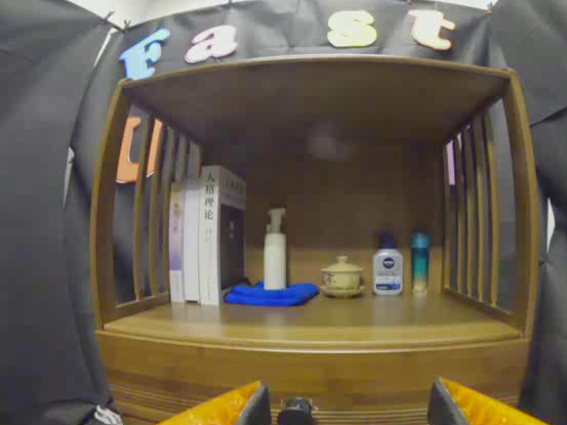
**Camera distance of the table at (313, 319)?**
17.4 inches.

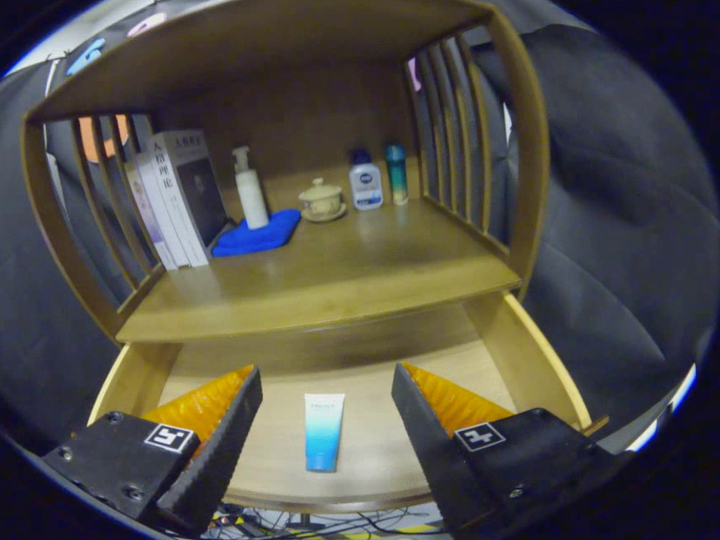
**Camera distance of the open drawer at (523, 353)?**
9.2 inches.

